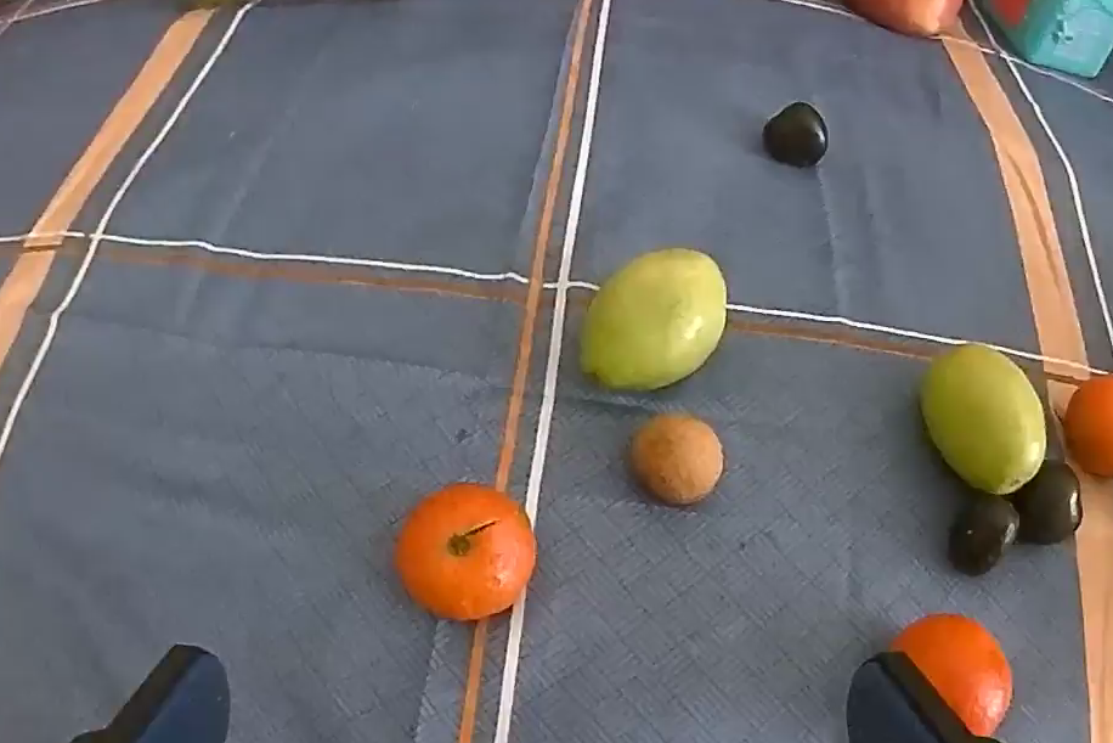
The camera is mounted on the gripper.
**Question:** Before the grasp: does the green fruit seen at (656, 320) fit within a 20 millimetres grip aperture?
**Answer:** nope

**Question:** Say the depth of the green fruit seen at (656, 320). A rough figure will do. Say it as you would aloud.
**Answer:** two hundred sixteen millimetres

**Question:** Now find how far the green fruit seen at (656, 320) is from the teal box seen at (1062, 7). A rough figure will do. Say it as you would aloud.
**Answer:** three hundred fifty-three millimetres

